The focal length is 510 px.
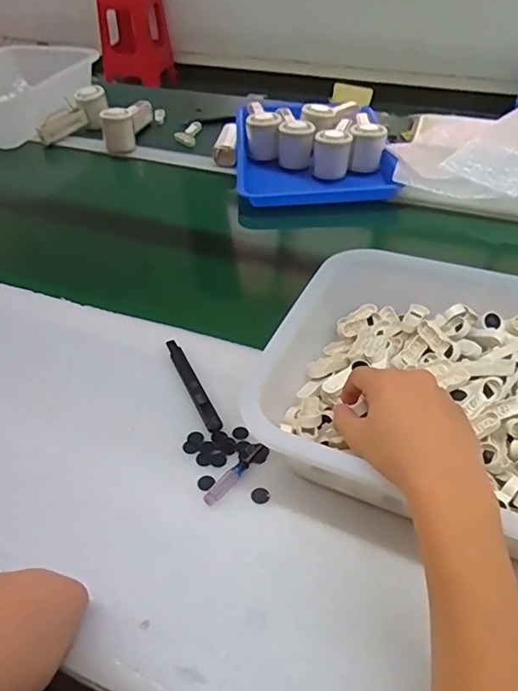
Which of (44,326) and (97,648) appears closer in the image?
(97,648)

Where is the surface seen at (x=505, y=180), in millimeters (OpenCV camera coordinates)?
(342, -224, 764)

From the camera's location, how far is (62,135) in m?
1.024

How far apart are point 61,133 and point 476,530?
103.7 centimetres

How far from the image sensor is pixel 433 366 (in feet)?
1.464

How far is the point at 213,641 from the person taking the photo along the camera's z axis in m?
0.323

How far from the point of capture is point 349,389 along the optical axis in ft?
1.316

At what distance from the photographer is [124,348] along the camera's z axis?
0.587m

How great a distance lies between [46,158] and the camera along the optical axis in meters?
1.033

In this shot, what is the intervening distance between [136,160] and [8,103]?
30.4 centimetres

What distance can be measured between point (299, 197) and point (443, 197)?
0.206 m

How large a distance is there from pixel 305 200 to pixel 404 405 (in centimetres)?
56.5

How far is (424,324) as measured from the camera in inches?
19.28

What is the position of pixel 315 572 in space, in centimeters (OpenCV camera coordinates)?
(4.3, 17.1, 36.3)

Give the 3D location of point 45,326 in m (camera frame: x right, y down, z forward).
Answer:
(-0.267, -0.022, 0.626)

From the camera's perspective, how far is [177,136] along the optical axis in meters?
0.986

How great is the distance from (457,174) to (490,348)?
1.340ft

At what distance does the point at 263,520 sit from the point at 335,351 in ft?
0.592

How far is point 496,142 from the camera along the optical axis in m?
0.807

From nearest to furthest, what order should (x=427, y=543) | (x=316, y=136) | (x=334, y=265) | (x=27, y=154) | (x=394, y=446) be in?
(x=427, y=543), (x=394, y=446), (x=334, y=265), (x=316, y=136), (x=27, y=154)

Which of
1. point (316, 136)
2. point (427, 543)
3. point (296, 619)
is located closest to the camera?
point (427, 543)

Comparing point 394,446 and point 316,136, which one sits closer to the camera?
point 394,446

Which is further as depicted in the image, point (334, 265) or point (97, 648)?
point (334, 265)
